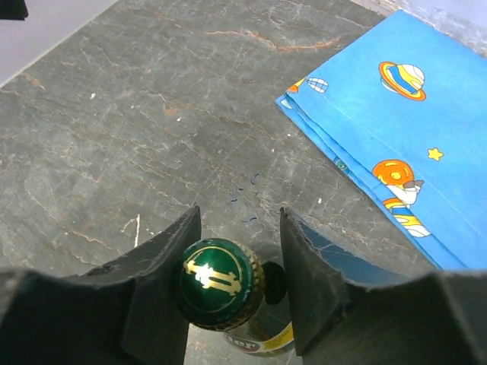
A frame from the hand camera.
The gap from the gripper tips to the green-and-gold cap at pixel <218, 274> is around 2 inches.
The bottle at pixel <229, 285> sits 4 inches from the camera.
